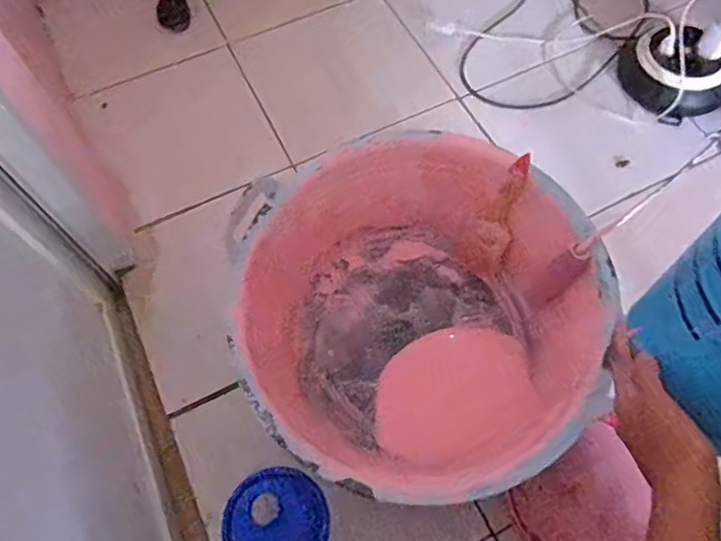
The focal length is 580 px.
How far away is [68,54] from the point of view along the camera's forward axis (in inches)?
42.32

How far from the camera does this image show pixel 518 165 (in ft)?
2.251

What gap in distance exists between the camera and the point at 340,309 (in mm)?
809

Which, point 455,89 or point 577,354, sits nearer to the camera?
point 577,354

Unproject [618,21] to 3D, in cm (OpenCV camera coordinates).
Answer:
(46.4, -44.7, 103.3)

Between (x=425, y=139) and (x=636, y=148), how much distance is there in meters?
0.400

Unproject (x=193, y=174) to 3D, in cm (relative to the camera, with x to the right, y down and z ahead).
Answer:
(-26.8, -15.5, 93.1)

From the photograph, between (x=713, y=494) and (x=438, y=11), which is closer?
(x=713, y=494)

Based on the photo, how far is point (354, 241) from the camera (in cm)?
83.4

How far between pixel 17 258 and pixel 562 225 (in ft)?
1.961

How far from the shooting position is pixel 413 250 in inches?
32.73

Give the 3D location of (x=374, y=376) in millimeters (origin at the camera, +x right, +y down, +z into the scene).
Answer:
(19, 142, 772)

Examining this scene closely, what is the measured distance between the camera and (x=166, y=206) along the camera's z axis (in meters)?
0.892

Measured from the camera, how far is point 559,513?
680 mm

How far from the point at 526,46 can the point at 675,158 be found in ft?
1.082

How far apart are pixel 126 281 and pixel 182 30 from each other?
0.579 meters

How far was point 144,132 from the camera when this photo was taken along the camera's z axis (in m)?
0.991

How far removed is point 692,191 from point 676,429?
0.532 meters

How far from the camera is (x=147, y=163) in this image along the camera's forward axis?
3.103 ft

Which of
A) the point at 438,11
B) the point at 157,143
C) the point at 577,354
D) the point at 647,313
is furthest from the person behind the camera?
the point at 438,11

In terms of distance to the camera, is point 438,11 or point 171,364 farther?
point 438,11

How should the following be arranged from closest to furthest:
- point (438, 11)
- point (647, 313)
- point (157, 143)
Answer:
point (647, 313) < point (157, 143) < point (438, 11)

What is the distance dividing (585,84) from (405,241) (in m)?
0.448
